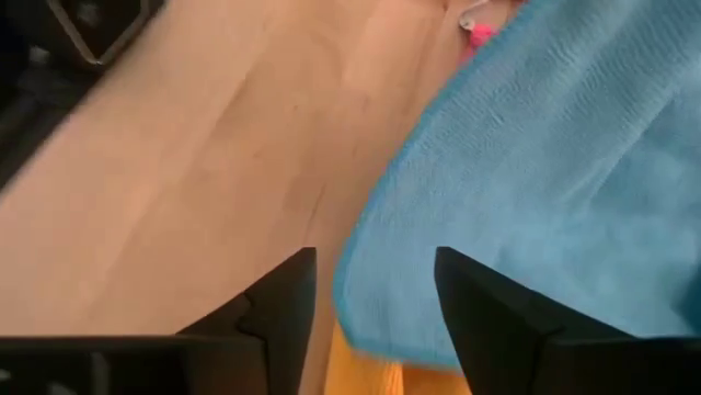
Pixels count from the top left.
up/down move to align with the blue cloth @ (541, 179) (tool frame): up 0.6 cm
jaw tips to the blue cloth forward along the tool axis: 6.5 cm
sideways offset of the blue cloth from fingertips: right 8.1 cm
